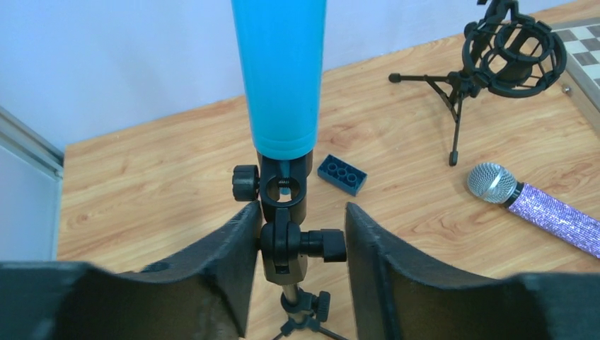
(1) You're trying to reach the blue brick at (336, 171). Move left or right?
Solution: right
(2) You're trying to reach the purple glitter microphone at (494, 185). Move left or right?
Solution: right
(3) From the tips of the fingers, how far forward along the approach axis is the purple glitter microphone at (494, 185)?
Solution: 14.9 centimetres
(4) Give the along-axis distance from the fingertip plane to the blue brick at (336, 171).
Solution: 19.7 centimetres
